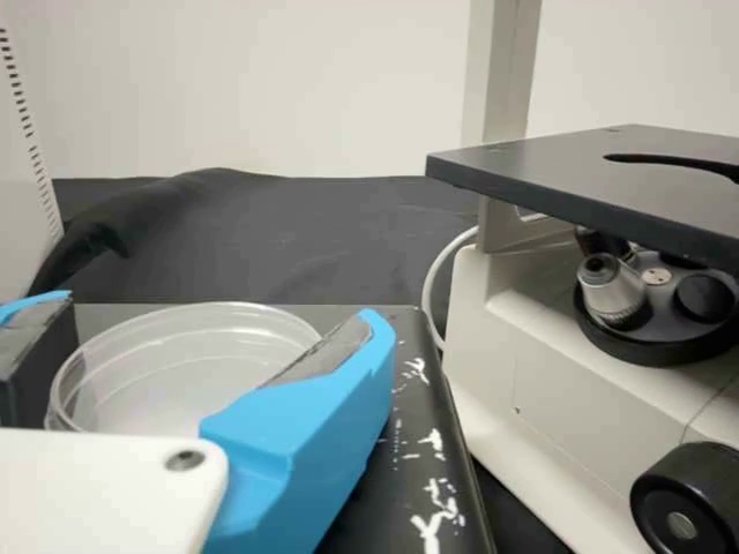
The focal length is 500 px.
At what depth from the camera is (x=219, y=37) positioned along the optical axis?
1.001 metres

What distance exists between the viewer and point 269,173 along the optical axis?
111.2 centimetres

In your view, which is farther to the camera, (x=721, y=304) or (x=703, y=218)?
(x=721, y=304)

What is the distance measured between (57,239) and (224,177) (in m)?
0.456

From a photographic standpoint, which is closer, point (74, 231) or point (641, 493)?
point (641, 493)

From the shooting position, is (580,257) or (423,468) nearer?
(423,468)

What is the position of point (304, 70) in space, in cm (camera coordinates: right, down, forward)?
(-13.3, -41.3, 101.9)

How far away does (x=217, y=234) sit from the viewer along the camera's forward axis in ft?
2.427

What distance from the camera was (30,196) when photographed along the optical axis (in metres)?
0.537

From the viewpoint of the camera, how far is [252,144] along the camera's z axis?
1.088 m

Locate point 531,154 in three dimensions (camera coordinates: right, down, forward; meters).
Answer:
(0.086, -0.065, 0.270)

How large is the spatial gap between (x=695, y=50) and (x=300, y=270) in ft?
2.700

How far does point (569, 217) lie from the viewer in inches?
7.83

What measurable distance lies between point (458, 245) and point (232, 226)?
467mm

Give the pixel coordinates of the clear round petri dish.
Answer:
[173, 368]

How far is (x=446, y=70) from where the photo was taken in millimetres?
1004

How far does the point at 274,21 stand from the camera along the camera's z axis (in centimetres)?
98.4

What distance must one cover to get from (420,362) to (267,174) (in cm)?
94.6
